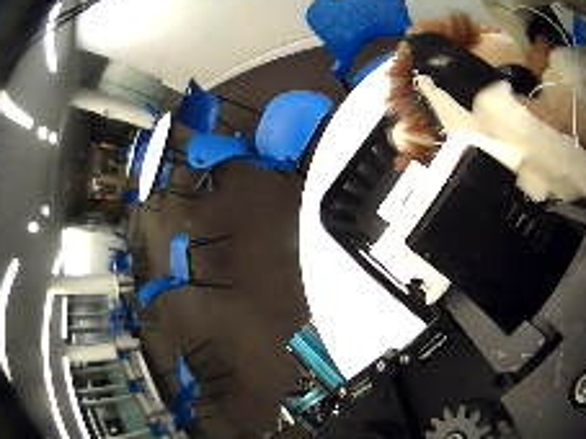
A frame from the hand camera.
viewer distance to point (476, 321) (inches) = 8.3
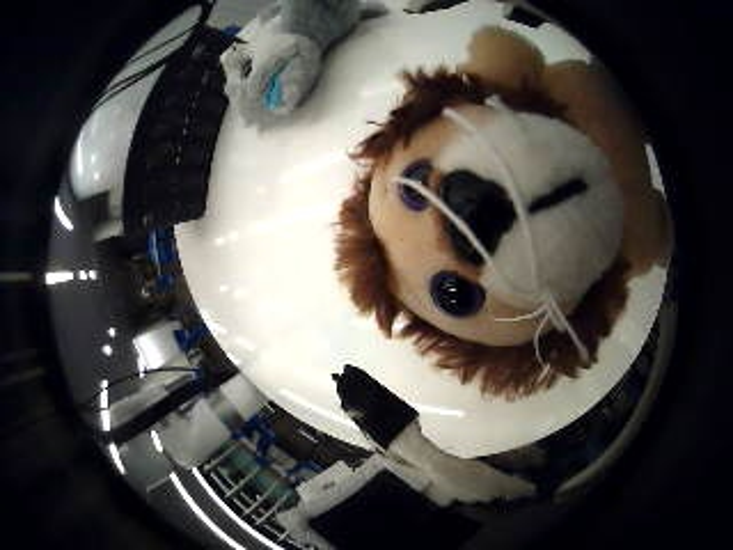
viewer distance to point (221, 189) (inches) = 6.9
